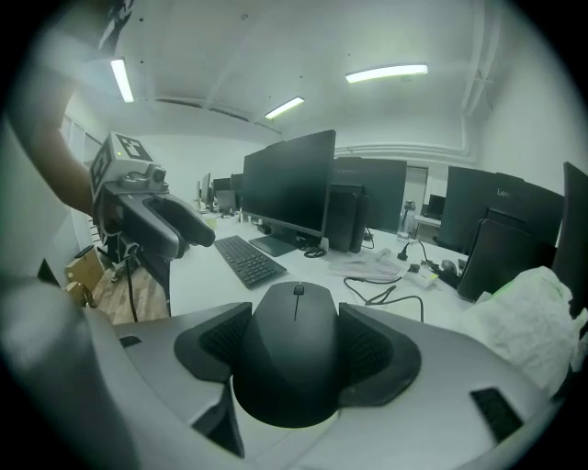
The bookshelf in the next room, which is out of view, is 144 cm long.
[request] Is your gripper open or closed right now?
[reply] My gripper is partly open, with its jaws on either side of a dark mouse.
[request] I want to know how far point (219, 295) is from the camera.
[reply] 315 mm.
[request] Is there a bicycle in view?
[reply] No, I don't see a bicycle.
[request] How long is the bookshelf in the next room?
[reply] The bookshelf in the next room is 144 cm long.
[request] Roughly how much farther back than point (328, 184) is point (200, 173)?
[reply] 2463 mm.
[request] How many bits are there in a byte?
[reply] Eight bits
[request] closer one? point (347, 191) / the point @ (297, 353)
[reply] The point @ (297, 353).
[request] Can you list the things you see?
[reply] I see a computer mouse, a keyboard, several monitors, some cables, a crumpled pale plastic bag, another gripper and ceiling lights.
